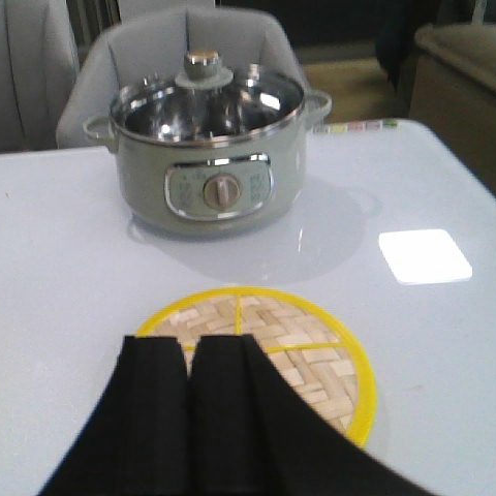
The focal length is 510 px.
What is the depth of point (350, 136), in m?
0.81
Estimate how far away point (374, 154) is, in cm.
76.1
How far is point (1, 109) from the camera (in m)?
1.50
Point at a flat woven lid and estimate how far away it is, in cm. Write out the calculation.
Location: (312, 355)
Edges: (177, 300), (375, 392)
Size in the image = √((375 − 177)² + (392 − 300)²) = 218 px
Physical size ≈ 20.0 cm
Distance = focal length × physical size / size in the image = 510 × 20.0 / 218 = 46.8 cm
